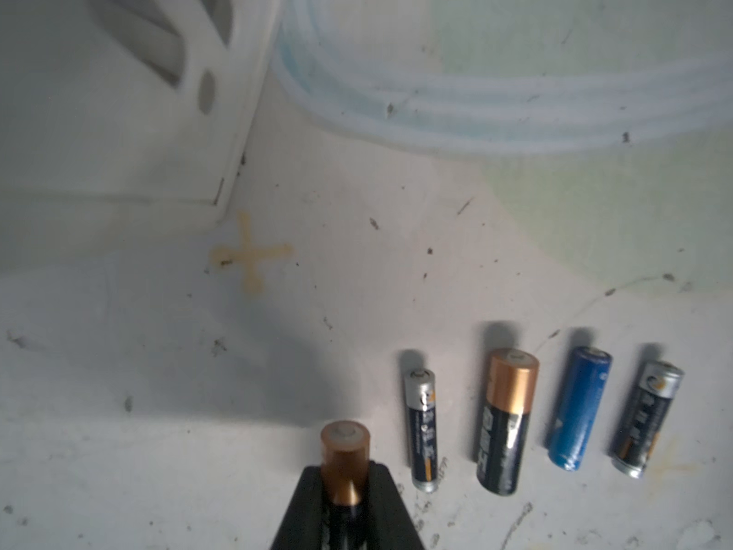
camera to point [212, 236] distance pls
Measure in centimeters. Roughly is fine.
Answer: 9 centimeters.
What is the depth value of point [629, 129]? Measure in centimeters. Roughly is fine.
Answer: 10 centimeters.
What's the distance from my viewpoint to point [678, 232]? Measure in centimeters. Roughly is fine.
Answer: 11 centimeters.
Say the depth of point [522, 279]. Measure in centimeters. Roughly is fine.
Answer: 11 centimeters.
